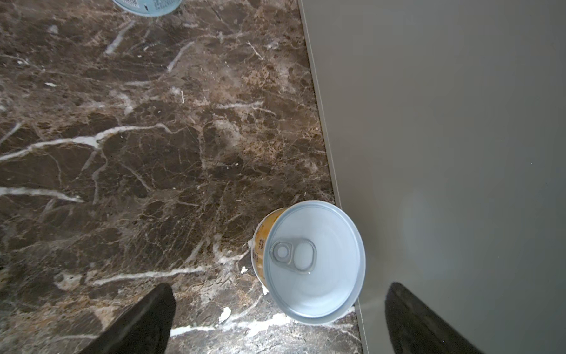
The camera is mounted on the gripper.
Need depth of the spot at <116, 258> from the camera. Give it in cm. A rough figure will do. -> 17 centimetres
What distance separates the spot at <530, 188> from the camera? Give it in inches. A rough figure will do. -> 3 inches
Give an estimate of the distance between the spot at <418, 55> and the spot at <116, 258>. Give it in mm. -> 249 millimetres
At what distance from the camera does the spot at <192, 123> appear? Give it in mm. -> 202 millimetres
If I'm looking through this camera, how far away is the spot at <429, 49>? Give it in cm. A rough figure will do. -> 12 centimetres
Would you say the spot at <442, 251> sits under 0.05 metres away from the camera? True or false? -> false
